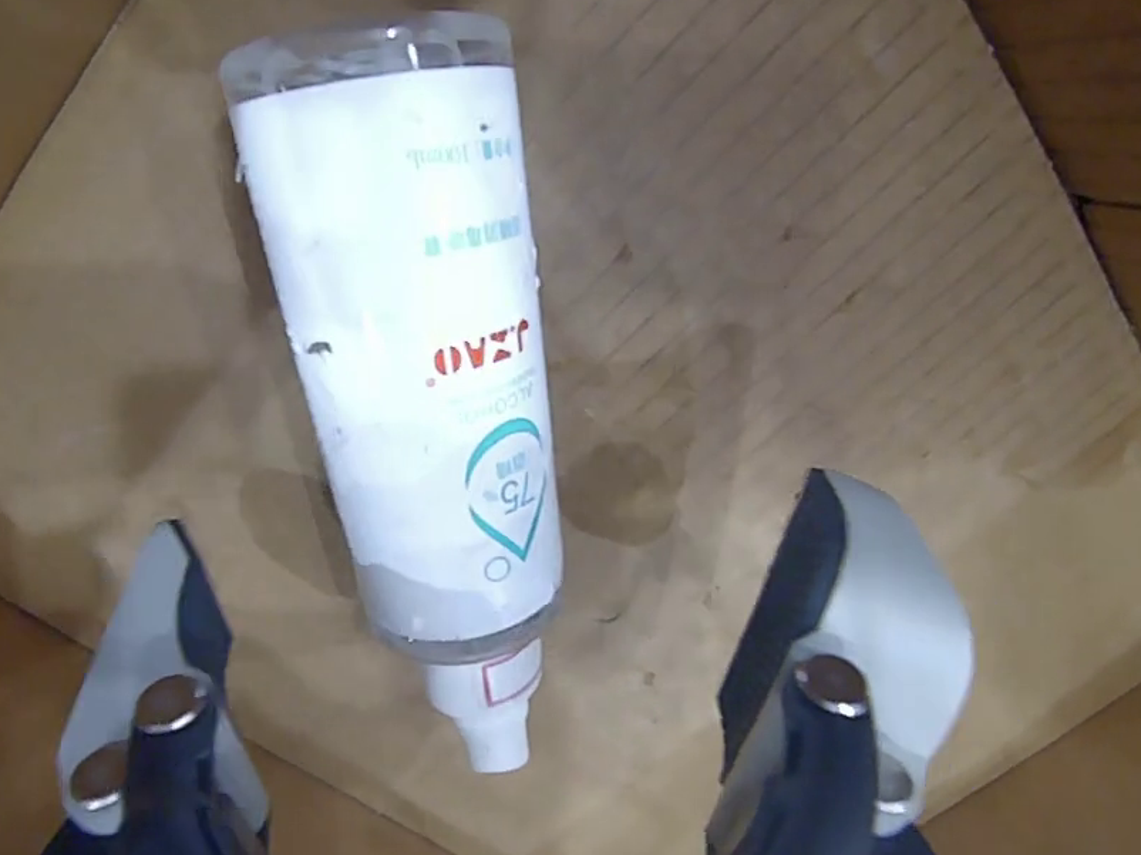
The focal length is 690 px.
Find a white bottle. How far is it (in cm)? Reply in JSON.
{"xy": [404, 343], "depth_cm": 10.5}
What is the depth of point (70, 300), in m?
0.135
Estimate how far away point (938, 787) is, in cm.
22.4
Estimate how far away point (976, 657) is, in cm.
19.9
